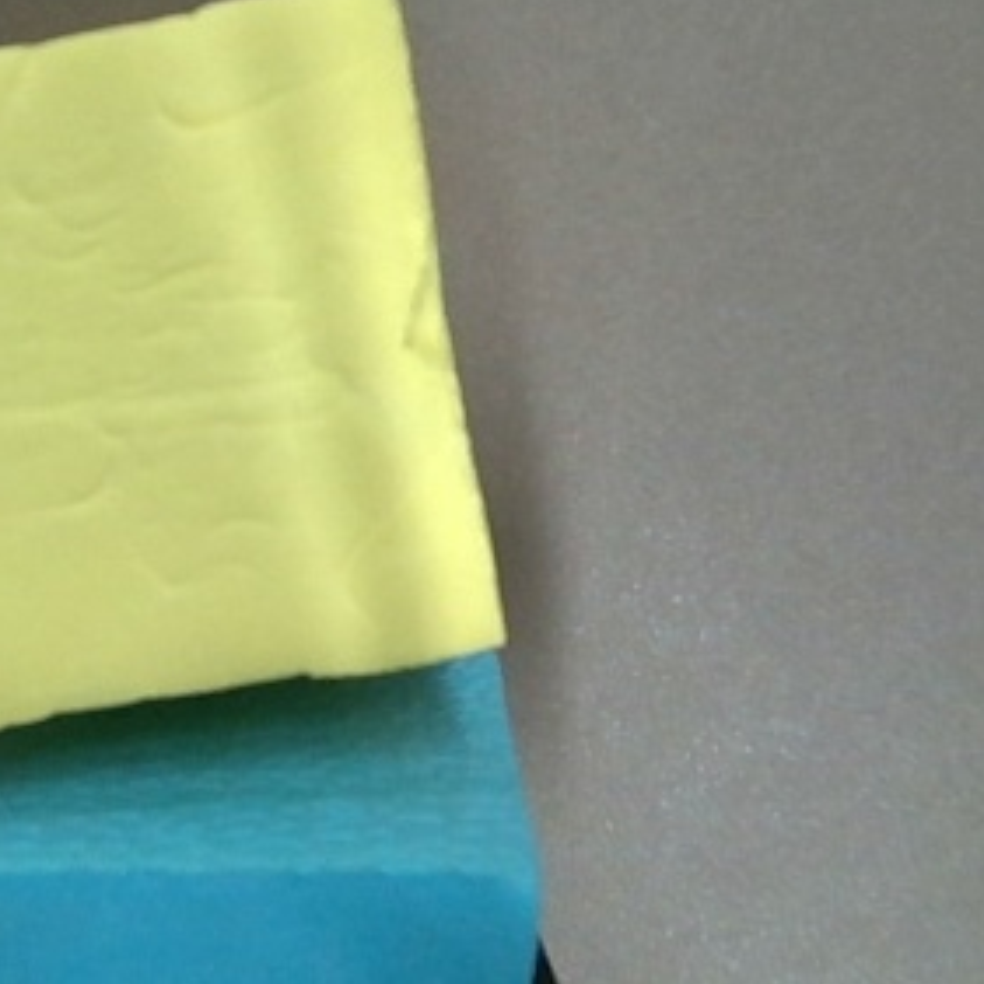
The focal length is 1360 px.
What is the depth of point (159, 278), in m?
0.113
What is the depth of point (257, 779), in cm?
12.6
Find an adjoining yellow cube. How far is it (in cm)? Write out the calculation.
Pixel: (71, 320)
Edges: (25, 49), (142, 697)
Size in pixels = sqrt((142 - 25)^2 + (697 - 49)^2) = 658 px
Real size: about 5.5 cm
Depth = focal length * real size / size in pixels = 1360 * 5.5 / 658 = 11.4 cm
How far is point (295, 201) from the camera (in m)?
0.112
